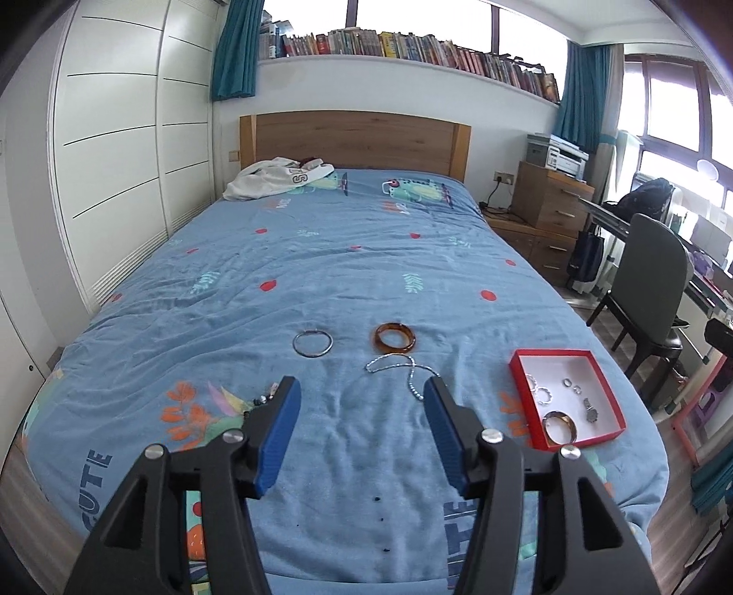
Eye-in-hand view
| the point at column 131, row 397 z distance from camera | 13.9 in |
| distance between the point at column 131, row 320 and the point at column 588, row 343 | 44.5 in |
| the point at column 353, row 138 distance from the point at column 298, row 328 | 61.9 in |
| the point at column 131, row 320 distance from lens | 20.3 in |
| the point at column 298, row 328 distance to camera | 20.8 in |
